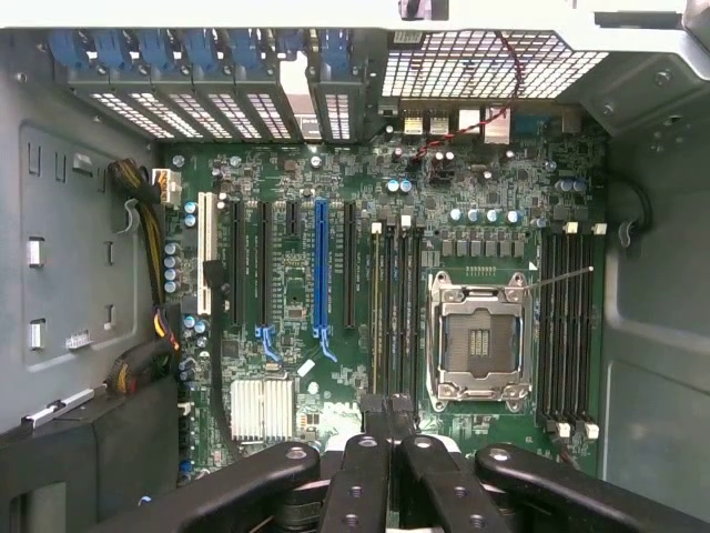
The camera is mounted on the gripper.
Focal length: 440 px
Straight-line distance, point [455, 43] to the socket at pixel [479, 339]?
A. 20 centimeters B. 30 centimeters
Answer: A
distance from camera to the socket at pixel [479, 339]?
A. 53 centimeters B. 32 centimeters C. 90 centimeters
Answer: B
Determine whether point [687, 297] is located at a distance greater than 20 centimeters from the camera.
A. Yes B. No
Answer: A
